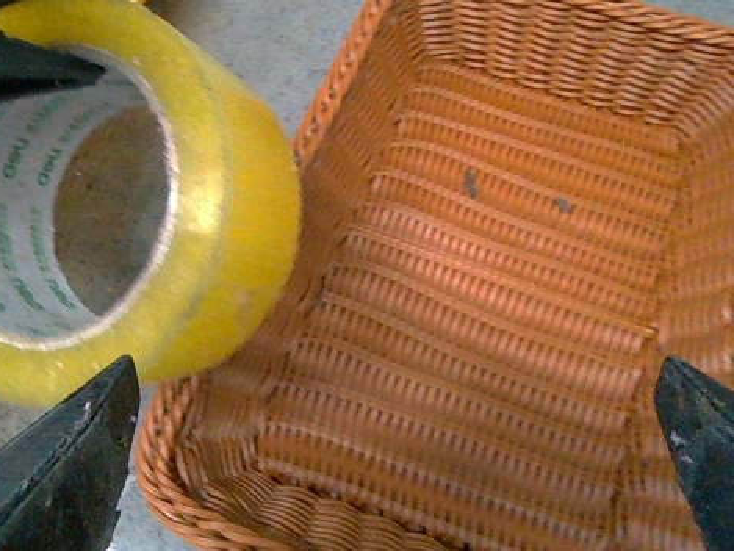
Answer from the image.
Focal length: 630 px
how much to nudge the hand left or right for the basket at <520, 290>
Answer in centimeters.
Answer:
9.2 cm right
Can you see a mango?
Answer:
no
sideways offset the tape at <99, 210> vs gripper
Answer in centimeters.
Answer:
14.9 cm left
